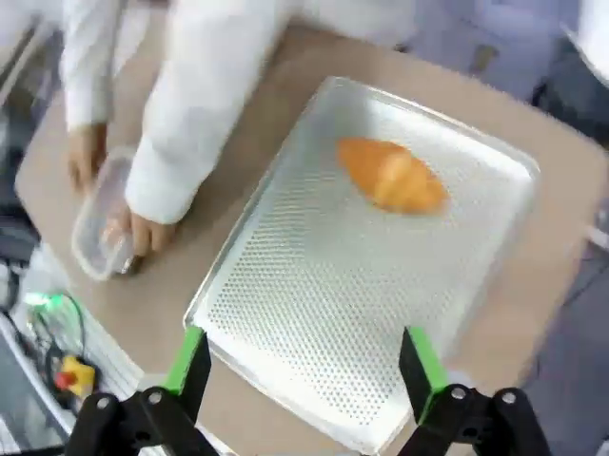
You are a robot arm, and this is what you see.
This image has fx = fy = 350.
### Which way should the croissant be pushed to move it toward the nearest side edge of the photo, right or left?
Right.

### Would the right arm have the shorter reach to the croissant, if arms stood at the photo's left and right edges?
Yes.

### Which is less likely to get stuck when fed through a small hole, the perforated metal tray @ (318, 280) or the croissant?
The croissant.

